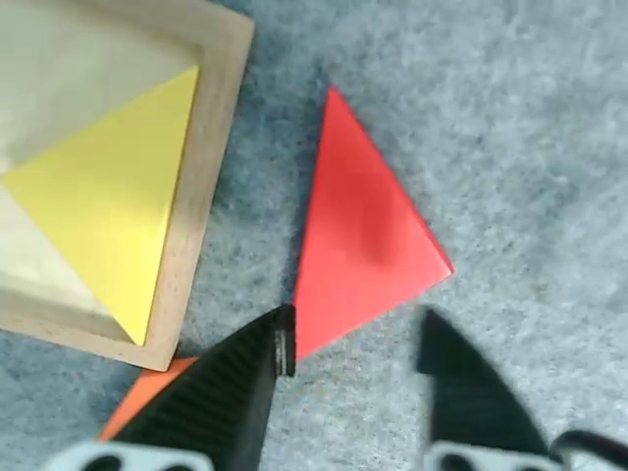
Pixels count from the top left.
Point (20, 109) is at a depth of 0.13 metres.
Point (90, 368) appears at a camera distance of 0.17 metres.
From where the picture was taken, point (263, 111) is about 0.13 metres away.
The camera's distance to point (150, 298) is greater than its distance to point (205, 49) by 0.03 metres.
The estimated depth of point (73, 308) from the camera is 0.16 metres.
Relative to the camera, point (611, 197) sits at a depth of 0.14 metres.
The estimated distance from point (20, 109) to point (90, 368) is 0.10 metres.
